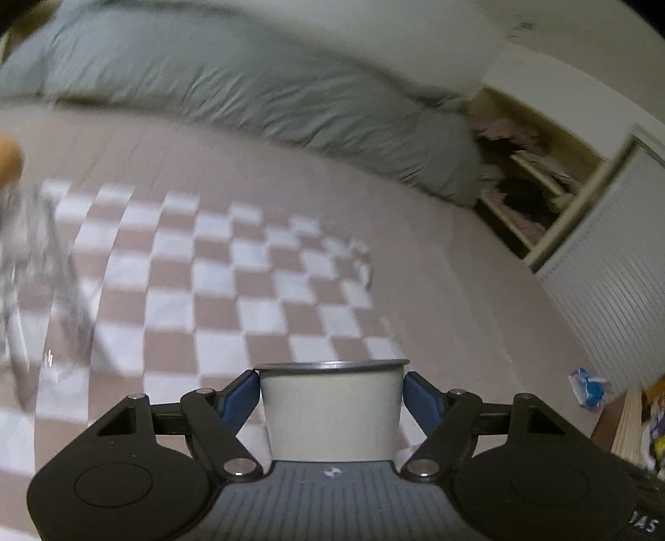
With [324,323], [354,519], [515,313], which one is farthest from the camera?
[515,313]

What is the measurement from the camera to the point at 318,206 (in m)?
0.63

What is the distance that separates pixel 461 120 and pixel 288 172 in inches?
40.67

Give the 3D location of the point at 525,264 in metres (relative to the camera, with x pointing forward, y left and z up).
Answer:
(1.092, -0.797, 0.160)

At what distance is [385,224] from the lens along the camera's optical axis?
0.72 meters

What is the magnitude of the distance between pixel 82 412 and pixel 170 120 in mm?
776

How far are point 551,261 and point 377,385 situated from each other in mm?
1273

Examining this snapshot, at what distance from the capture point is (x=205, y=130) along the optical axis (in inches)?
26.12

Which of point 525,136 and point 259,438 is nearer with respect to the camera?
point 259,438

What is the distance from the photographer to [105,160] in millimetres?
411

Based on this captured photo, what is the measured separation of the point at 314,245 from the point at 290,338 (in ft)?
0.48

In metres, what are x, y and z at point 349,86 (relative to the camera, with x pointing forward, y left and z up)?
(0.888, -0.060, 0.754)

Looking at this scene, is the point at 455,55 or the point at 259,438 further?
the point at 455,55

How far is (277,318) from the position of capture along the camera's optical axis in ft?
0.88

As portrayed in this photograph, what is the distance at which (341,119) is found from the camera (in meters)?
0.87

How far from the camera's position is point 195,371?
7.80 inches

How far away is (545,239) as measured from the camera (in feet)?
3.30

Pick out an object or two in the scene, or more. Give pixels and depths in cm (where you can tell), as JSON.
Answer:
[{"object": "cream cup", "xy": [331, 409], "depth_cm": 12.0}, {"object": "clear glass", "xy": [38, 283]}]
